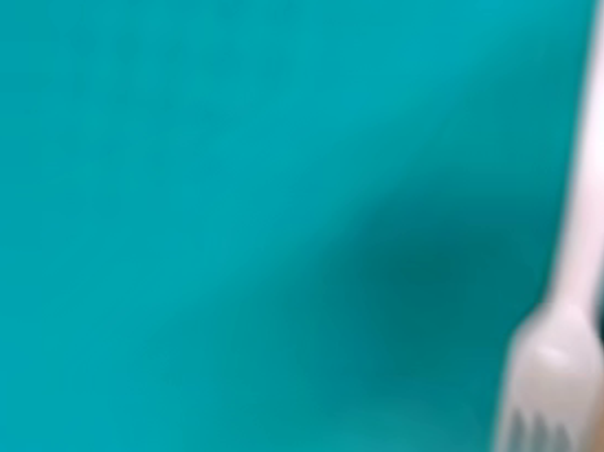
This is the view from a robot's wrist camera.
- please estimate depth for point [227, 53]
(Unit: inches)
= 9.0
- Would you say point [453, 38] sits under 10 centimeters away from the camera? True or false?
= False.
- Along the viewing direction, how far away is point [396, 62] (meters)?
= 0.209
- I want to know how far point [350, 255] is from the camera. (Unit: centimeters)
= 22.2
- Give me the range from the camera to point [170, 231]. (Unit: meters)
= 0.246
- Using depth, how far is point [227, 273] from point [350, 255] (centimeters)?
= 4.4
